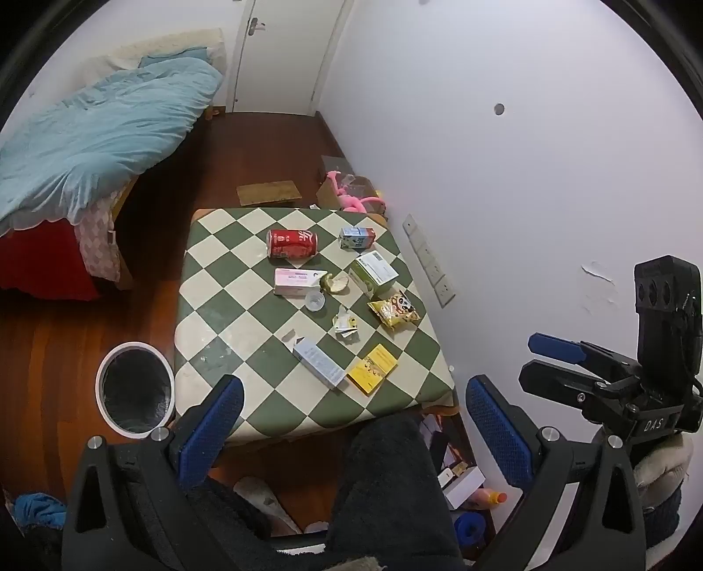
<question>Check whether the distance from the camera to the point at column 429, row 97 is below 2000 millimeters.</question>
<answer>Yes</answer>
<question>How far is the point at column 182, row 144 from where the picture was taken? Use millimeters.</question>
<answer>1456 millimeters</answer>
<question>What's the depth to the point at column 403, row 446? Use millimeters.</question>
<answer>427 millimeters</answer>
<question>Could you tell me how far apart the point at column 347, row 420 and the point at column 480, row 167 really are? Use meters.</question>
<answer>0.843 meters</answer>
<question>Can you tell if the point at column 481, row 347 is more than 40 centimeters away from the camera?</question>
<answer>Yes</answer>
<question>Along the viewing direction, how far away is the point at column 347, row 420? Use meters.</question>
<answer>0.456 meters</answer>
